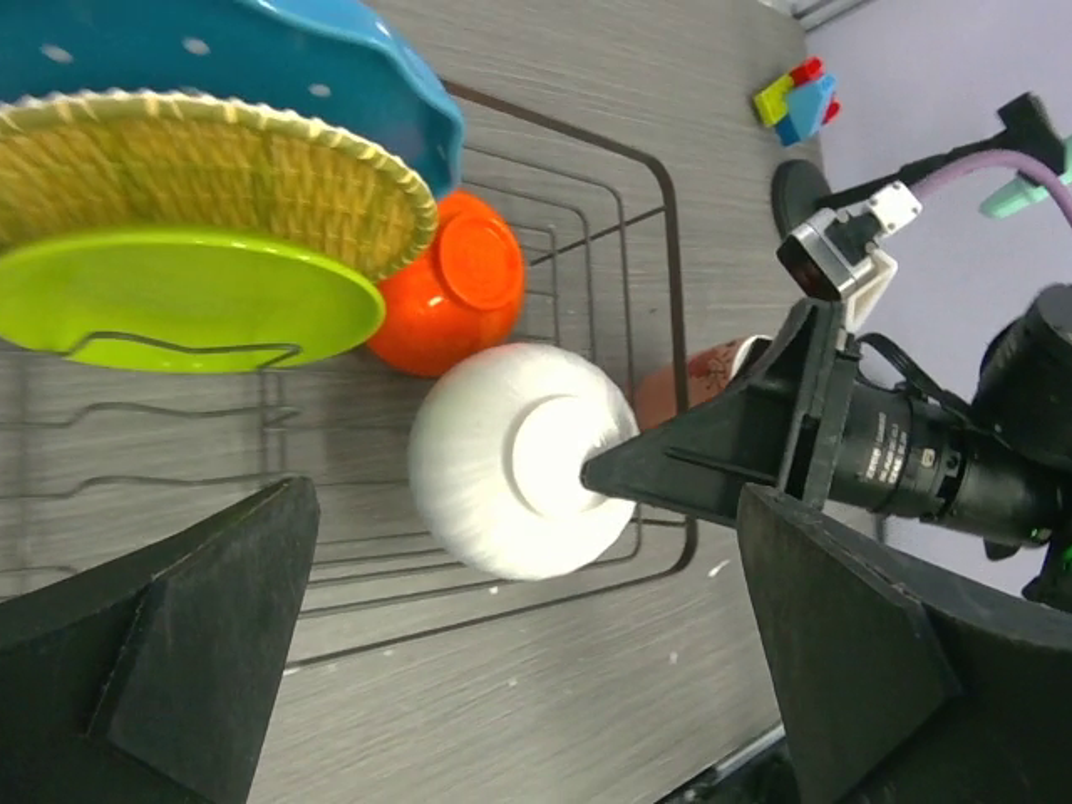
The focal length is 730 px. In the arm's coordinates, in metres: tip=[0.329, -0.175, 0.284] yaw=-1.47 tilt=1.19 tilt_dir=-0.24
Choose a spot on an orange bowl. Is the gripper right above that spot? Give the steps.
Orange bowl: pixel (456, 292)
Going straight down, the gripper lands at: (172, 521)
Offset right in the image: about 0.105 m
Offset up in the image: about 0.118 m
Image right, in the arm's axes = (cos(yaw), sin(yaw)) = (cos(-1.47), sin(-1.47)) = (0.101, -0.995)
Image up, in the arm's axes = (-sin(yaw), cos(yaw)) = (0.995, 0.101)
Move = offset right * image right + offset up * image up = 0.105 * (0.101, -0.995) + 0.118 * (0.995, 0.101) = (0.128, -0.093) m
New position = tip + move = (0.329, -0.175) + (0.128, -0.093) = (0.457, -0.268) m
Distance to move = sqrt(0.128^2 + (-0.093)^2) = 0.158 m
Lined up (within 0.02 m)? 0.158 >= 0.02, so no
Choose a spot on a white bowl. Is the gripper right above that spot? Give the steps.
White bowl: pixel (525, 409)
Going straight down, the gripper lands at: (172, 521)
Offset right in the image: about 0.102 m
Offset up in the image: about 0.048 m
Image right, in the arm's axes = (cos(yaw), sin(yaw)) = (cos(-1.47), sin(-1.47)) = (0.101, -0.995)
Image up, in the arm's axes = (-sin(yaw), cos(yaw)) = (0.995, 0.101)
Move = offset right * image right + offset up * image up = 0.102 * (0.101, -0.995) + 0.048 * (0.995, 0.101) = (0.058, -0.097) m
New position = tip + move = (0.329, -0.175) + (0.058, -0.097) = (0.387, -0.272) m
Distance to move = sqrt(0.058^2 + (-0.097)^2) = 0.113 m
Lined up (within 0.02 m)? 0.113 >= 0.02, so no
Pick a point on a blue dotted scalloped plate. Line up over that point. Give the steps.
Blue dotted scalloped plate: pixel (309, 57)
Going straight down, the gripper lands at: (172, 521)
Offset right in the image: about -0.017 m (measured in the arm's xy plane; from this camera angle, the point appears right of the landing spot)
Offset up in the image: about 0.143 m
Image right, in the arm's axes = (cos(yaw), sin(yaw)) = (cos(-1.47), sin(-1.47)) = (0.101, -0.995)
Image up, in the arm's axes = (-sin(yaw), cos(yaw)) = (0.995, 0.101)
Move = offset right * image right + offset up * image up = -0.017 * (0.101, -0.995) + 0.143 * (0.995, 0.101) = (0.141, 0.031) m
New position = tip + move = (0.329, -0.175) + (0.141, 0.031) = (0.470, -0.144) m
Distance to move = sqrt(0.141^2 + 0.031^2) = 0.144 m
Lined up to begin with (within 0.02 m)? 0.144 >= 0.02, so no
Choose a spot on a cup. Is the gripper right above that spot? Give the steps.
Cup: pixel (712, 367)
Going straight down, the gripper lands at: (172, 521)
Offset right in the image: about 0.312 m
Offset up in the image: about 0.109 m
Image right, in the arm's axes = (cos(yaw), sin(yaw)) = (cos(-1.47), sin(-1.47)) = (0.101, -0.995)
Image up, in the arm's axes = (-sin(yaw), cos(yaw)) = (0.995, 0.101)
Move = offset right * image right + offset up * image up = 0.312 * (0.101, -0.995) + 0.109 * (0.995, 0.101) = (0.140, -0.299) m
New position = tip + move = (0.329, -0.175) + (0.140, -0.299) = (0.469, -0.474) m
Distance to move = sqrt(0.140^2 + (-0.299)^2) = 0.330 m
Lined up (within 0.02 m)? 0.330 >= 0.02, so no
